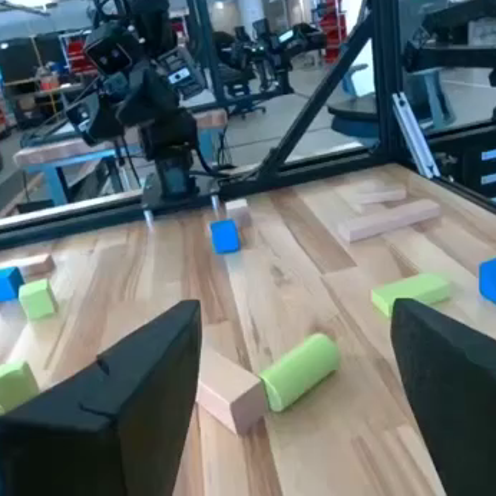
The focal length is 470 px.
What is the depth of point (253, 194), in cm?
75.5
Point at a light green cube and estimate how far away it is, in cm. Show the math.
Position in the image: (425, 287)
Edges: (375, 305), (447, 282)
Size in the image = sqrt((447 - 375)^2 + (305 - 282)^2) = 76 px
Actual size: about 6.6 cm
Depth = focal length * actual size / size in the image = 470 * 6.6 / 76 = 40.8 cm
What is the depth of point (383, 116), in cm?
74.7
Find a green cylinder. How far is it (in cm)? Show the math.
Position in the image: (307, 364)
Edges: (286, 354), (311, 387)
Size in the image = sqrt((311 - 286)^2 + (387 - 354)^2) = 41 px
Actual size: about 2.8 cm
Depth = focal length * actual size / size in the image = 470 * 2.8 / 41 = 32.1 cm
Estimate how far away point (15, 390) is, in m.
0.370
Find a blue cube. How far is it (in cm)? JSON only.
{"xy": [5, 281], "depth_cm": 55.2}
